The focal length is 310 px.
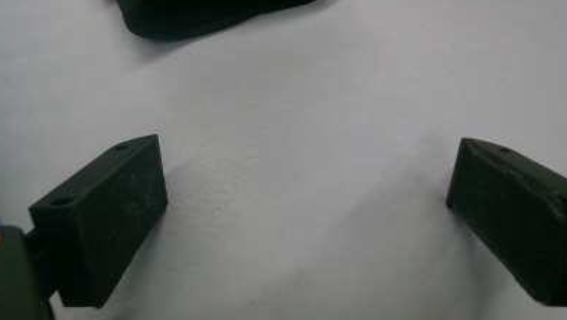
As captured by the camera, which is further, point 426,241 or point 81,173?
point 426,241

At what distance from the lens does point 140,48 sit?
12.5 centimetres

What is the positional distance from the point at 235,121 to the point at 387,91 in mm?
58

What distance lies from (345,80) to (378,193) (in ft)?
0.15

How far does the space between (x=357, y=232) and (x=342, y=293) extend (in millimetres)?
18

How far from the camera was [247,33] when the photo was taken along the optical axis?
0.13 m

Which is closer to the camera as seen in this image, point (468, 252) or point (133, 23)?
point (468, 252)

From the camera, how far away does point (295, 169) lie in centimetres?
10.4

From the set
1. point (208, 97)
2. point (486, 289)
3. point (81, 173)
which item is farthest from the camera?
point (208, 97)

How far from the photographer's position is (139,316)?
8.6 cm

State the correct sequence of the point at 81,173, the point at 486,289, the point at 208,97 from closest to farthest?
the point at 81,173 < the point at 486,289 < the point at 208,97

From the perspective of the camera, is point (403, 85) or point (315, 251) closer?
point (315, 251)

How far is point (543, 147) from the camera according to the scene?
0.11 metres

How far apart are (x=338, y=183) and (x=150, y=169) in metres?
0.06

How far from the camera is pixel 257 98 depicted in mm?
116

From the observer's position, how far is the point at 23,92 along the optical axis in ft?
0.38

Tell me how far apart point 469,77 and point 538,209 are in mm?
77

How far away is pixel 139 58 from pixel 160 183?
0.06m

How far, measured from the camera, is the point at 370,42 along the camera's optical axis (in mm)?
128

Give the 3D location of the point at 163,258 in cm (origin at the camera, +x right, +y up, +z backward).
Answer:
(-3.5, -2.9, -9.2)

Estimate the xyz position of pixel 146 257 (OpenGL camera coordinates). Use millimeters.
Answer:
(-40, -29, -92)

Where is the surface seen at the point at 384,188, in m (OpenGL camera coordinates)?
(0.033, -0.009, -0.102)

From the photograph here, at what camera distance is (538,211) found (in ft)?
0.20
